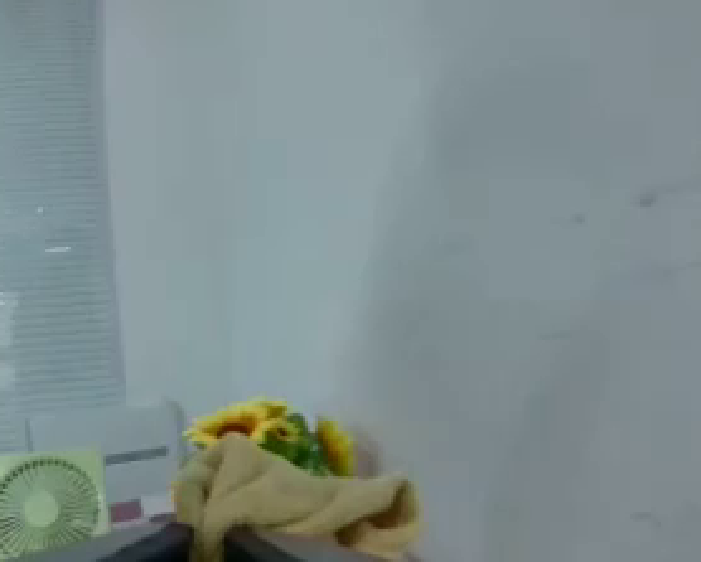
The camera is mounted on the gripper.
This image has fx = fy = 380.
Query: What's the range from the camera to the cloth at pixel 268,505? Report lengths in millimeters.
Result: It's about 102 mm away.
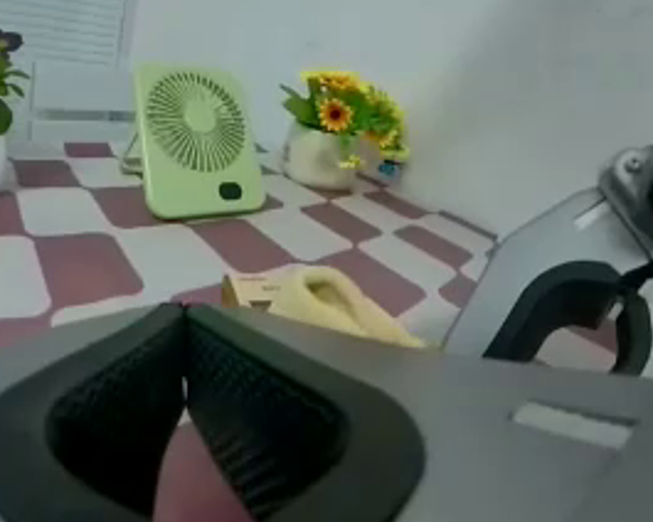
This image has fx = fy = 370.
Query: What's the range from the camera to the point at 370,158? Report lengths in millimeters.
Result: It's about 510 mm away.
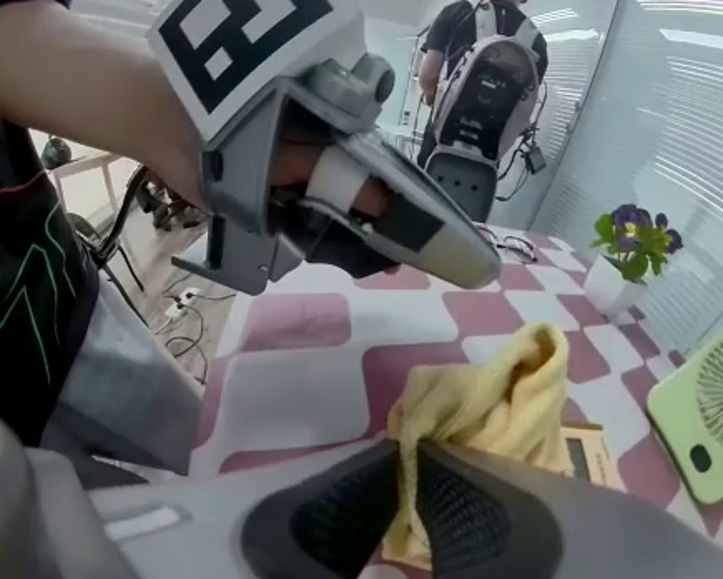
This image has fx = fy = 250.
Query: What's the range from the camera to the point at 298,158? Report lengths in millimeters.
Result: It's about 92 mm away.
